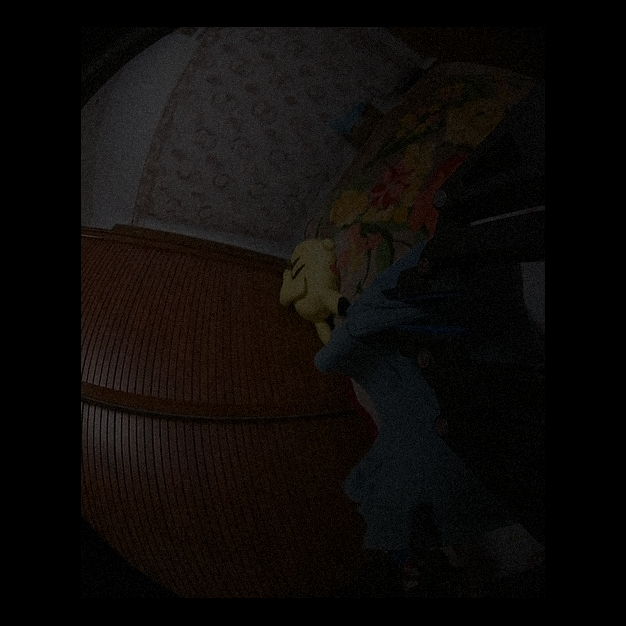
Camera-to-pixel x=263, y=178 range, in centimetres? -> 139.3
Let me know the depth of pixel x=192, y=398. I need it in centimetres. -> 57.7
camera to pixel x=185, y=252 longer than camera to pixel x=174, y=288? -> yep
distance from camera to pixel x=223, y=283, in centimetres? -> 96.6
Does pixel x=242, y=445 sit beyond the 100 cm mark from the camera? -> nope
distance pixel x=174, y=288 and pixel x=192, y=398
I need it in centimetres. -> 47.8
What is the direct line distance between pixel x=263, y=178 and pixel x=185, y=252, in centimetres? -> 84.0
